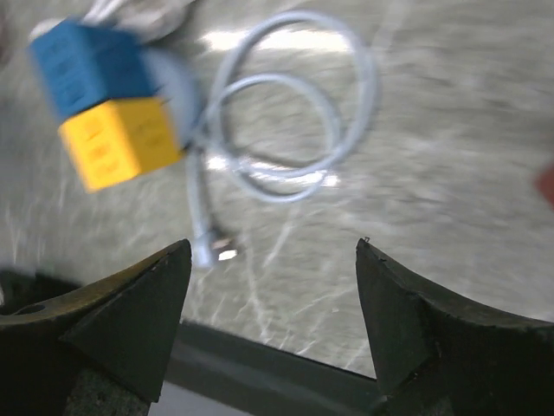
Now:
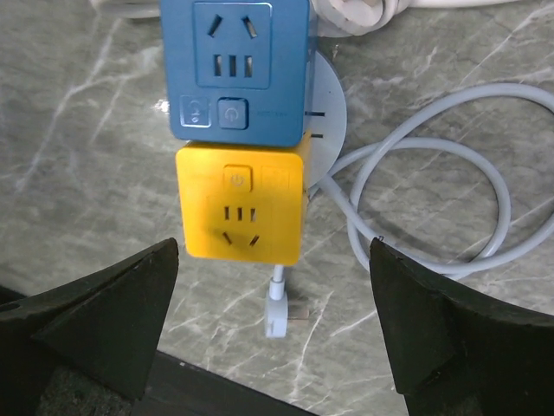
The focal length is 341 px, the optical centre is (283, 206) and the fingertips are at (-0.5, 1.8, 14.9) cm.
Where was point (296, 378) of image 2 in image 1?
[259, 316]
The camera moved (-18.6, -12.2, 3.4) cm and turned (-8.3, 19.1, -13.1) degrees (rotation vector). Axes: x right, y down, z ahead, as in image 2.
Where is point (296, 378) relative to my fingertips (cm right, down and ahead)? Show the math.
Same point in image 1: (259, 316)
Lens distortion: small
With the camera's turn undone = (259, 316) rotated by (8.3, -19.1, 13.1) degrees = (120, 249)
Parallax in x = 120 - 296 = -176 px
Pixels from centre = 120 - 283 = -163 px
Depth = (focal length × move right - pixels from centre × move ahead) / parallax = (341 × (-18.6) - (-163) × 3.4) / (-176) = (-6342.6 - (-554.2)) / (-176) = -5788.4 / (-176) = 32.9 cm
Right of the camera = (x - centre x) × depth / focal length = (296 - 283) × 32.9 / 341 = 1.3 cm
Down from the camera = (y - centre y) × depth / focal length = (378 - 206) × 32.9 / 341 = 16.6 cm
From the fingertips = (right, down, depth) - fingertips = (1.3, 16.6, 32.9) - (-0.5, 1.8, 14.9) = (1.8, 14.8, 18.0) cm
Between the fingers? no
